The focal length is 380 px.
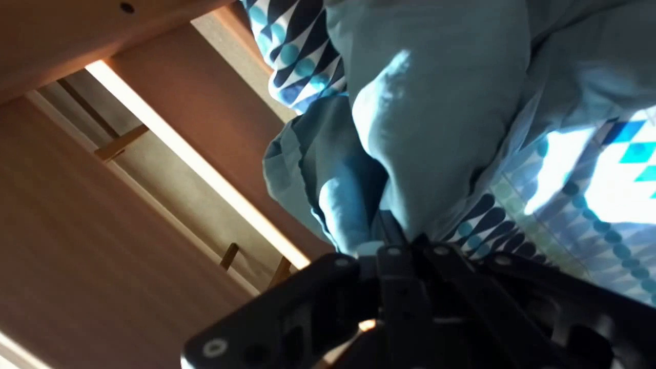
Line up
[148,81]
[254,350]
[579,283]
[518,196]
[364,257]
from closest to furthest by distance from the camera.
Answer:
1. [254,350]
2. [579,283]
3. [364,257]
4. [148,81]
5. [518,196]

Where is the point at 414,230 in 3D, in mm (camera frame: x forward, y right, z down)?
(146, 33, 17)

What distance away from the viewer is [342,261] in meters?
0.119

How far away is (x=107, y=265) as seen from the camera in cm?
28.6

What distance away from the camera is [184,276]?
321 mm

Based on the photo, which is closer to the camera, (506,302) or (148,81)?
(506,302)

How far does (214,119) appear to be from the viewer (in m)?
0.393

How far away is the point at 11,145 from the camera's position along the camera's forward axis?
273 mm

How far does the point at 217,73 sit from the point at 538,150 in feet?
1.175

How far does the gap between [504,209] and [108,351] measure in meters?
0.407

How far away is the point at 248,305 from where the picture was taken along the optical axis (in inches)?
3.93

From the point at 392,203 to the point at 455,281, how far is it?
60 mm

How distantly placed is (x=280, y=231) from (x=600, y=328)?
1.075 feet

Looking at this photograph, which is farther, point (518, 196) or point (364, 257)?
point (518, 196)

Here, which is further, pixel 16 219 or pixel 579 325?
pixel 16 219

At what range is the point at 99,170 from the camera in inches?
12.05

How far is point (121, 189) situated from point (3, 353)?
131 millimetres

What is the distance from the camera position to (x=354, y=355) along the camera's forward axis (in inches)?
3.38

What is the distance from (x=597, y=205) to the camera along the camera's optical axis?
41.8cm

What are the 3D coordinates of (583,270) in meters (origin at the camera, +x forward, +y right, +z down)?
(0.464, 0.312, 0.103)

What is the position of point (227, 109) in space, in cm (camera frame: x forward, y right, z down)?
(41.0, -11.2, -8.5)

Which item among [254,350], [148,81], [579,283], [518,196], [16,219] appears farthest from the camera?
[518,196]

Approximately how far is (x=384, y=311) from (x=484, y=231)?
1.303ft
